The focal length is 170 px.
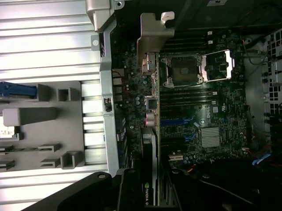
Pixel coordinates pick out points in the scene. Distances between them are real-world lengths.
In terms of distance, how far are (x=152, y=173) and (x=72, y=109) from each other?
33.2 centimetres

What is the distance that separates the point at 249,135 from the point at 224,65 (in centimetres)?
17.8

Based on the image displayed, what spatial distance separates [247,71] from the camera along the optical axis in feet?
1.331

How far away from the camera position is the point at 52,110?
15.68 inches

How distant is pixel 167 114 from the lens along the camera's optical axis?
1.317 feet

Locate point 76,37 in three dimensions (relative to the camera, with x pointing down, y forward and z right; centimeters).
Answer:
(-16.9, 41.4, -15.4)

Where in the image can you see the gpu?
(152, 131)

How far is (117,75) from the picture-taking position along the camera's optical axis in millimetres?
369

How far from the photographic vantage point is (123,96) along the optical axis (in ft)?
1.300

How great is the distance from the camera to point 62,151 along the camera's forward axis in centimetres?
41.6

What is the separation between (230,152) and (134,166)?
36.1 cm

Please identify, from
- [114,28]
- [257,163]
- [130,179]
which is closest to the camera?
[130,179]

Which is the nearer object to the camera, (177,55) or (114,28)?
(114,28)

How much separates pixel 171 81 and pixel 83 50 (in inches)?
8.72

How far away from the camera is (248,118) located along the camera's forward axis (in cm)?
40.7

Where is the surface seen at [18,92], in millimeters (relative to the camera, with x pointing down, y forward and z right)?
(-29, 317, -226)

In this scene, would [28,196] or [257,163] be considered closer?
[257,163]

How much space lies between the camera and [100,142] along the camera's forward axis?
421mm
